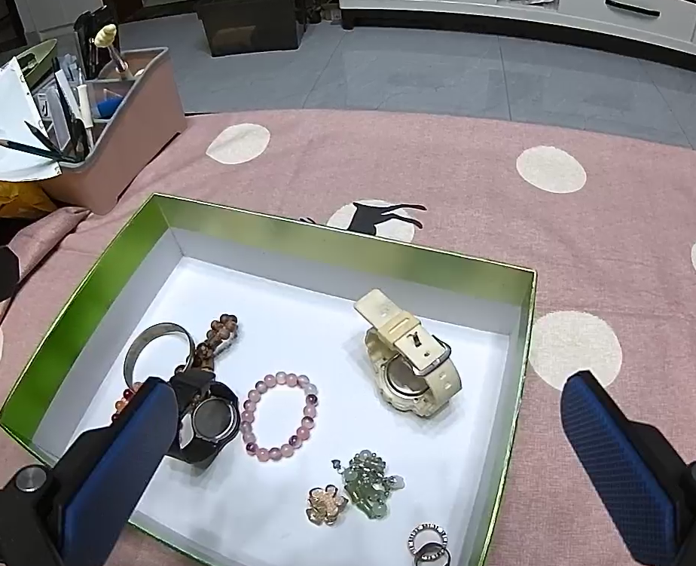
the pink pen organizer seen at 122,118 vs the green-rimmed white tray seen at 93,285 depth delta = 12.2 cm.
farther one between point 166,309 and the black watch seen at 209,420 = Point 166,309.
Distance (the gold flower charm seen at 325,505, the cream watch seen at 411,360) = 9.7 cm.
